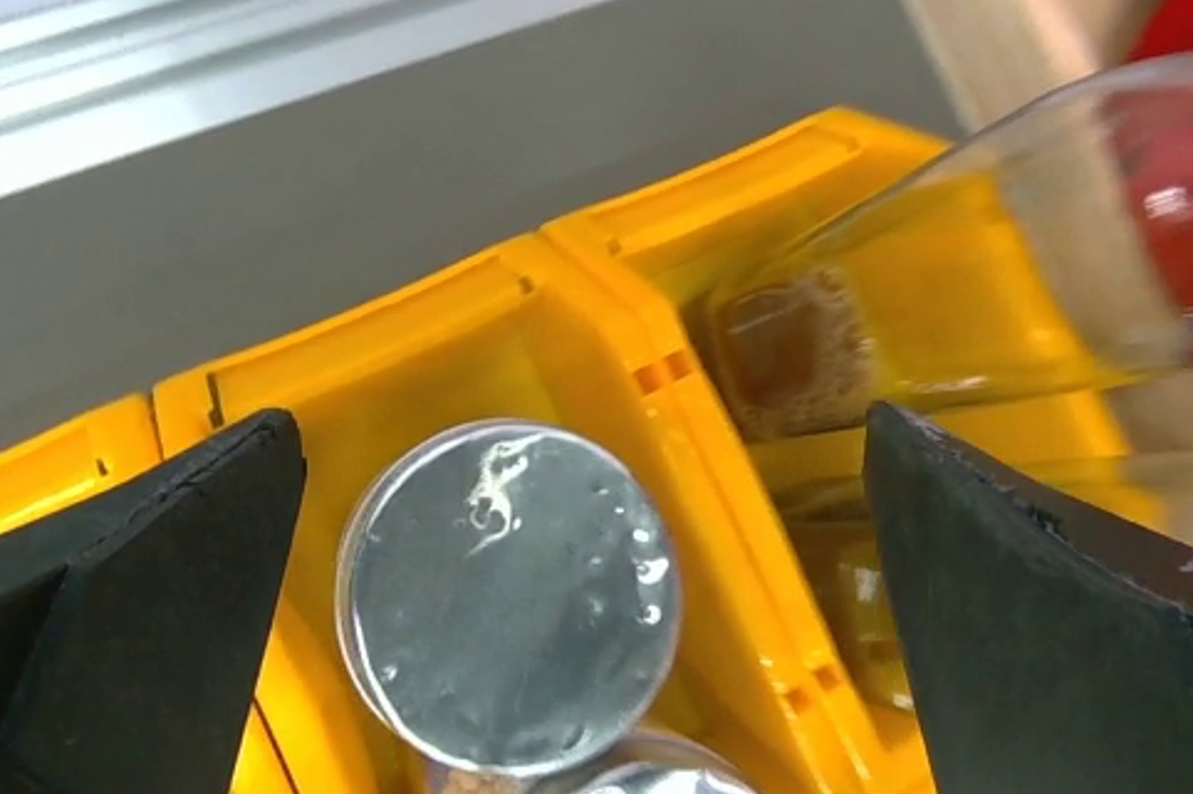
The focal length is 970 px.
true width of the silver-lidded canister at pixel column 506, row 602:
57mm
